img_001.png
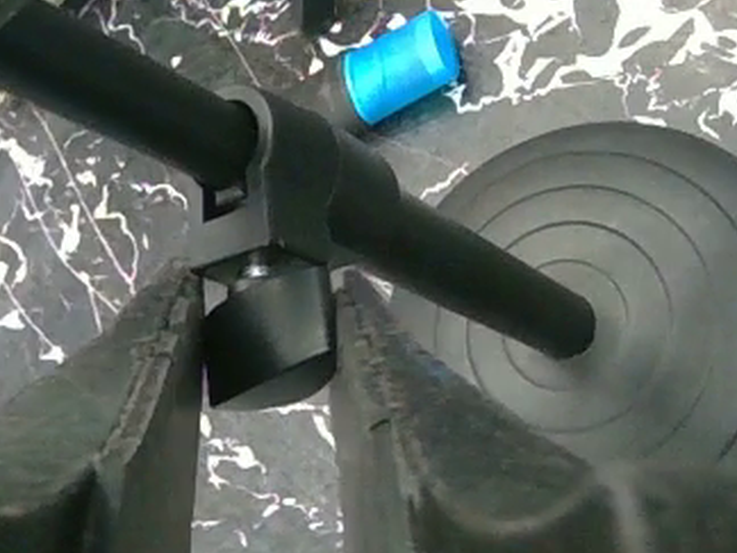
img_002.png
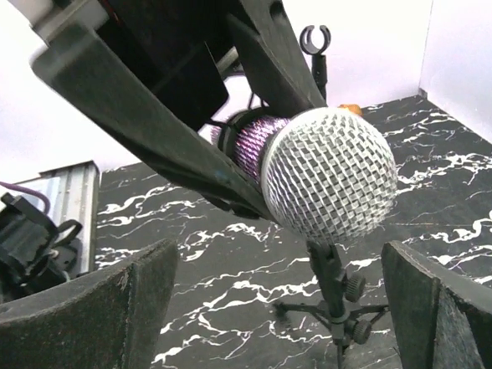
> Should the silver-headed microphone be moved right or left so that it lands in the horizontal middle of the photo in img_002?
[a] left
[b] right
[a] left
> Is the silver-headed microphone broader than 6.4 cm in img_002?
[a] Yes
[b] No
[b] No
